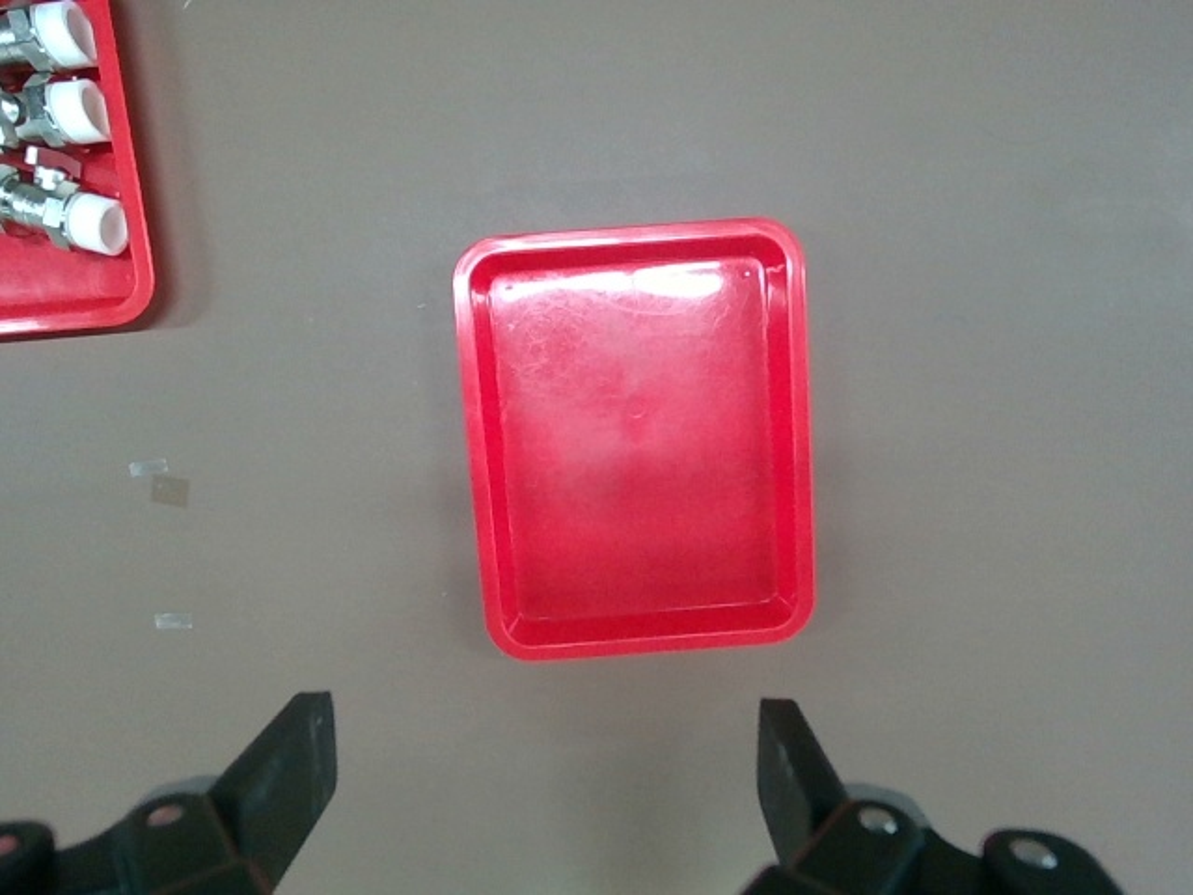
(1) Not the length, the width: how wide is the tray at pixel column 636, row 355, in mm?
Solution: Close to 261mm.
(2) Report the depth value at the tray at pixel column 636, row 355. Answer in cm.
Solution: The depth is 57.4cm.
